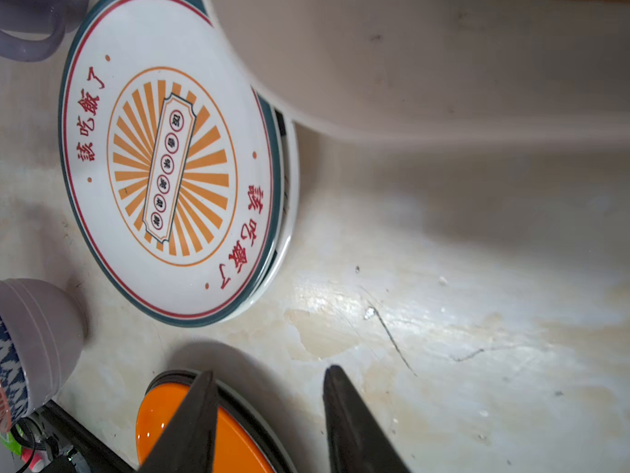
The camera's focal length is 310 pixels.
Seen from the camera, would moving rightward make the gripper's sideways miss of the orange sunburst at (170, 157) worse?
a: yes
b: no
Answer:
a
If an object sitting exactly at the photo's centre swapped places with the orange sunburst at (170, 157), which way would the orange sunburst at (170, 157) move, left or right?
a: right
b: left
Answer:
a
